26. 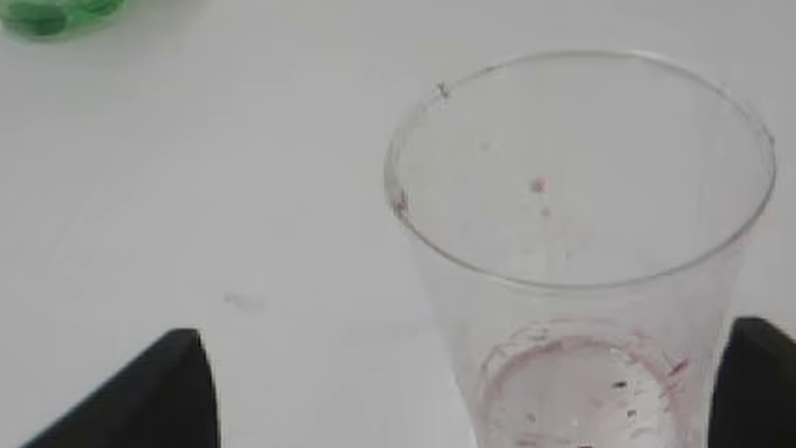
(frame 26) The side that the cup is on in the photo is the right.
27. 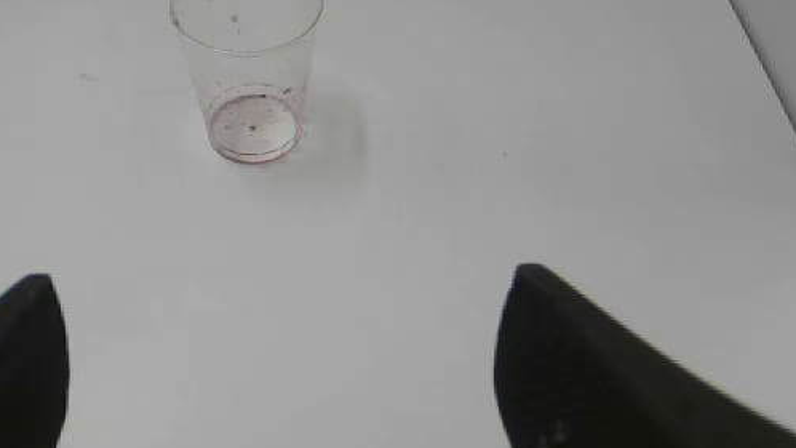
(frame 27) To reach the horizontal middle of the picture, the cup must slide right.
